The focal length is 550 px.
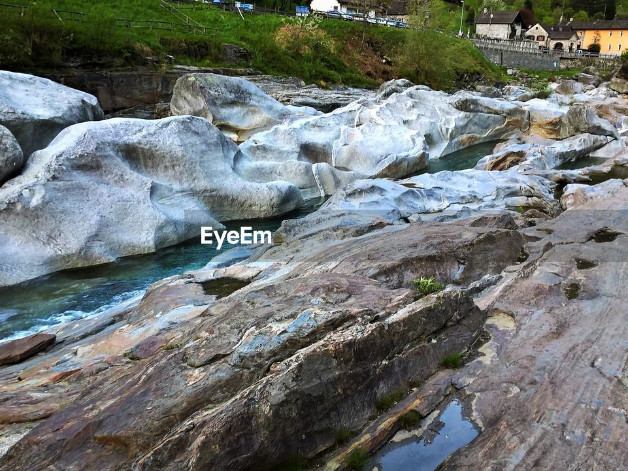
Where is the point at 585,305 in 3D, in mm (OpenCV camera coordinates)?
(4441, 1142, 8964)

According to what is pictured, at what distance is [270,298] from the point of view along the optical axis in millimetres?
7726

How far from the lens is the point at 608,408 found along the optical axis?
619cm

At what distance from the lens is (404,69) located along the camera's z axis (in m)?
53.6

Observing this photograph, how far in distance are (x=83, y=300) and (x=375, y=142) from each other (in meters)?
16.5

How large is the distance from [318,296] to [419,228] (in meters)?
5.36

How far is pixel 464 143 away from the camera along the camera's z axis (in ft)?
106

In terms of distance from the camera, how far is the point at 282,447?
5.42 m

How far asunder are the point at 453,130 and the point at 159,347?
26.7 meters

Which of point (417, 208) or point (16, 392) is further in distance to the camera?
point (417, 208)

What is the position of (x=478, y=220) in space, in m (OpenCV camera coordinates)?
(4.11, -0.37, 13.66)

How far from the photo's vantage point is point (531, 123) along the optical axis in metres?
35.3

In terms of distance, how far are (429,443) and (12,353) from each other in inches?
290

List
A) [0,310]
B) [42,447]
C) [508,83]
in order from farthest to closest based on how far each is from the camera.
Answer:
[508,83]
[0,310]
[42,447]

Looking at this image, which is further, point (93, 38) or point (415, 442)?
point (93, 38)

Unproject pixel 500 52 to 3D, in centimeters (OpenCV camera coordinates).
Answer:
(2660, -2613, 7827)

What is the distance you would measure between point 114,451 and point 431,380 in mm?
3704

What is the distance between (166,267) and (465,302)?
30.8 feet

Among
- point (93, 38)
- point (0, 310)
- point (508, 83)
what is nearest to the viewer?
point (0, 310)

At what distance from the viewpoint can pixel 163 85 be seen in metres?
31.7

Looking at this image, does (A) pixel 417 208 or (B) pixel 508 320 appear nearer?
(B) pixel 508 320

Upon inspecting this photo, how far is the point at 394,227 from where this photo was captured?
13938 millimetres

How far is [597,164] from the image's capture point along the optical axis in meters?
26.0
